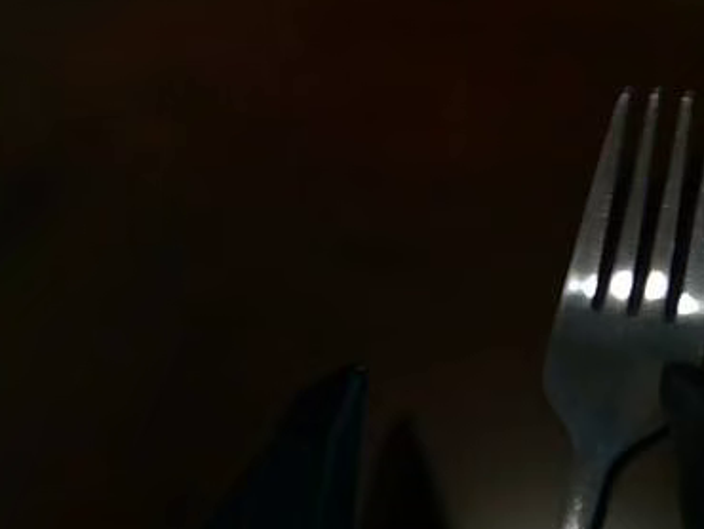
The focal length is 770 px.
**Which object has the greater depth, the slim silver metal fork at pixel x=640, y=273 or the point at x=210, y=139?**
point at x=210, y=139

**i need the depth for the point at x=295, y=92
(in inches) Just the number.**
6.4

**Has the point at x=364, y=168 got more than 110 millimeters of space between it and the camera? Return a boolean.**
True

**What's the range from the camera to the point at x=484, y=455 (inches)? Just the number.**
4.4

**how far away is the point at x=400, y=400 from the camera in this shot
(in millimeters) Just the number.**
122

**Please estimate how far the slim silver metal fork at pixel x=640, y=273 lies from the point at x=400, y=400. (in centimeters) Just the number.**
4.3

